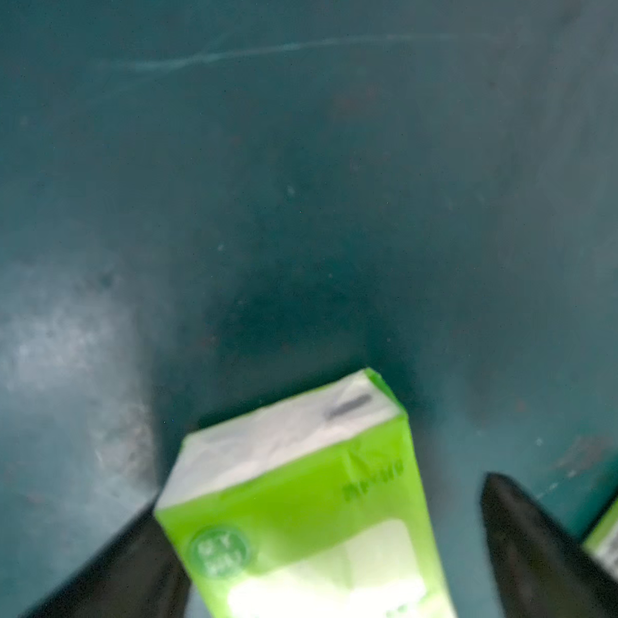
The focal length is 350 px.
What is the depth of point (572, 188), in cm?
9.2
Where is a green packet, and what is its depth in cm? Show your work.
Position in the image: (293, 513)
Edges: (176, 550), (422, 490)
Size in pixels = sqrt((422 - 176)^2 + (550 - 490)^2) = 253 px
Actual size: about 4.9 cm
Depth = focal length * actual size / size in pixels = 350 * 4.9 / 253 = 6.8 cm
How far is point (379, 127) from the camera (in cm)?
7.9
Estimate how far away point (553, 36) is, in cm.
8.1
